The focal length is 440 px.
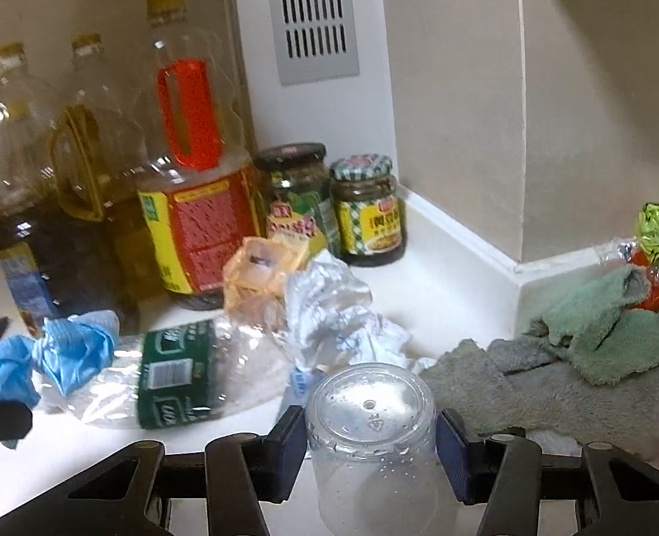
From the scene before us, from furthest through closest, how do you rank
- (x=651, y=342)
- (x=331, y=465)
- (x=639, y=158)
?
(x=639, y=158) > (x=651, y=342) > (x=331, y=465)

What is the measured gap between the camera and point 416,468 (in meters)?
0.122

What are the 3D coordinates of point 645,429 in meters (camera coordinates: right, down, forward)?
(0.158, 0.079, 0.173)

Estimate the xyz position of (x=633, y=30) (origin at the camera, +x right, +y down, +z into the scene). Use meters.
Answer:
(0.208, -0.176, 0.231)

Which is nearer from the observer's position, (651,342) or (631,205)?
(651,342)

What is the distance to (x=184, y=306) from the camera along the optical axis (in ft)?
1.368

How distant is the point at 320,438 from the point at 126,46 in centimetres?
43.4

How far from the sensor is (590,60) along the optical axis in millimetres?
236

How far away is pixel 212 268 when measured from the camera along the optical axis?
0.389 metres

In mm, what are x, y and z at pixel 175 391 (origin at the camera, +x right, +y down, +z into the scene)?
(-105, 81, 284)

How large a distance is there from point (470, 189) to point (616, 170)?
0.116 meters

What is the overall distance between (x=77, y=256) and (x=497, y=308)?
329mm

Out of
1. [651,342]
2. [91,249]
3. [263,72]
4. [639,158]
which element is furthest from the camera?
[263,72]

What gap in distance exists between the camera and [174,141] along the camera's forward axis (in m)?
0.352

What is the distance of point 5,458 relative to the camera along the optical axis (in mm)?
259

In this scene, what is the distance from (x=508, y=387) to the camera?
0.723 ft

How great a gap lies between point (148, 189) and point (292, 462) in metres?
0.322

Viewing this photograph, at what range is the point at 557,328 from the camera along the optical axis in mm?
243

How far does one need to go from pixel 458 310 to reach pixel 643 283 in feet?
0.497

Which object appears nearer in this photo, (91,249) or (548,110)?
(548,110)

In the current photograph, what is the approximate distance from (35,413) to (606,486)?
0.395 meters

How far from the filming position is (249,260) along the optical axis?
1.210 ft

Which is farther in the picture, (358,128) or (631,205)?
(358,128)
